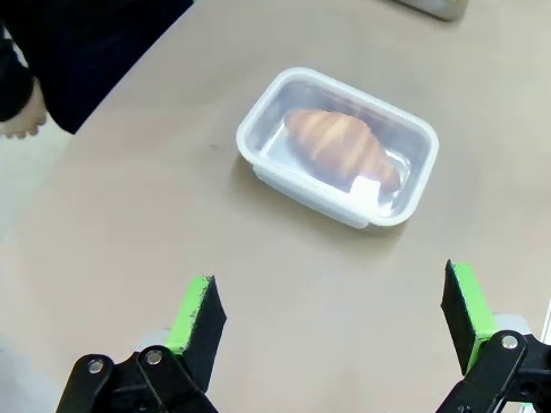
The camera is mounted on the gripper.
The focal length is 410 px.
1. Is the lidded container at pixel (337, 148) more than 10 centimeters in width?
yes
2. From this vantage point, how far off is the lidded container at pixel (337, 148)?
approx. 0.474 meters
